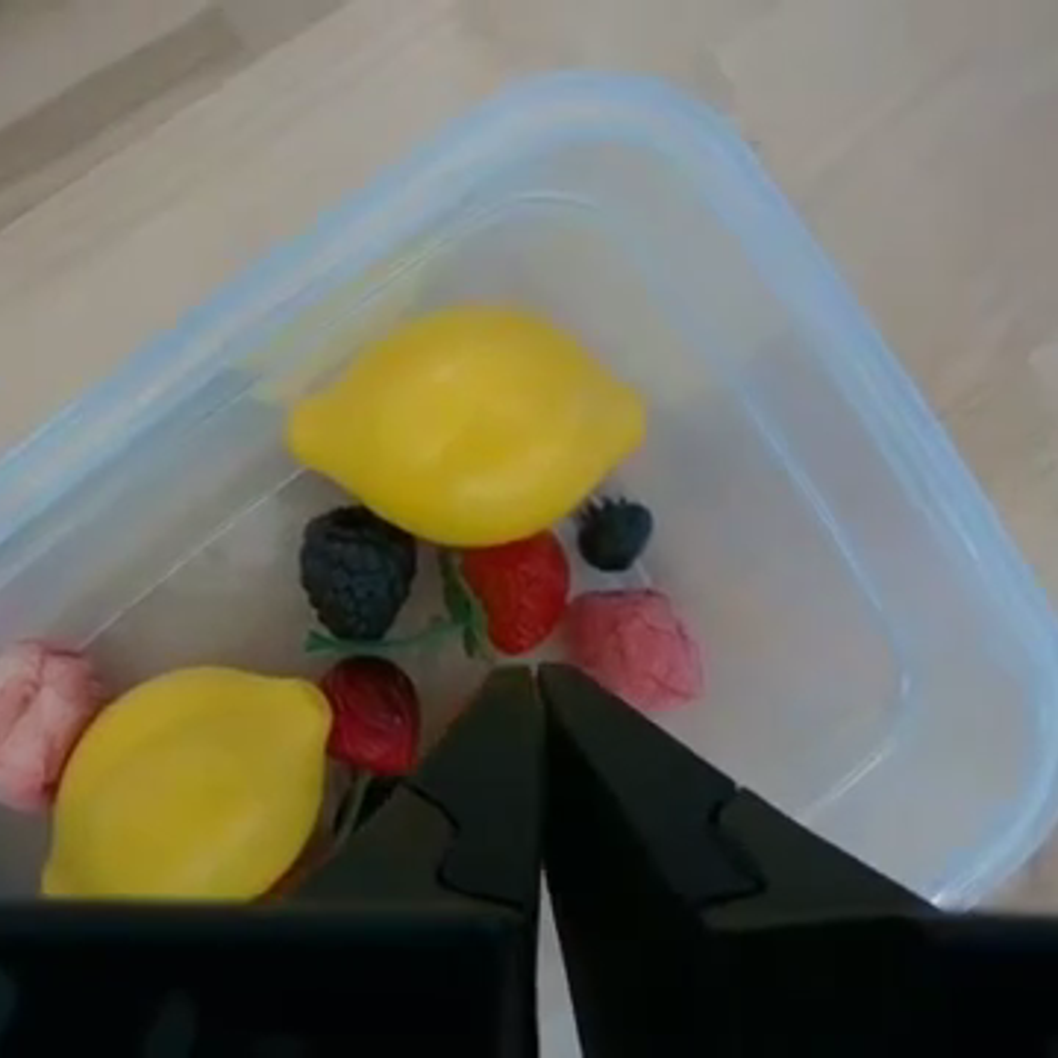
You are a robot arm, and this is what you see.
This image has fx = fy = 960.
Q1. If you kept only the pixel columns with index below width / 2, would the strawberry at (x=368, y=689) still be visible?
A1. Yes.

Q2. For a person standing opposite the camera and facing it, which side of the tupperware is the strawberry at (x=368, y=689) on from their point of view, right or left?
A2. Right.

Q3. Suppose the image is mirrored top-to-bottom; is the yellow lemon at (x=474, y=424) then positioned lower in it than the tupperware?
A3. No.

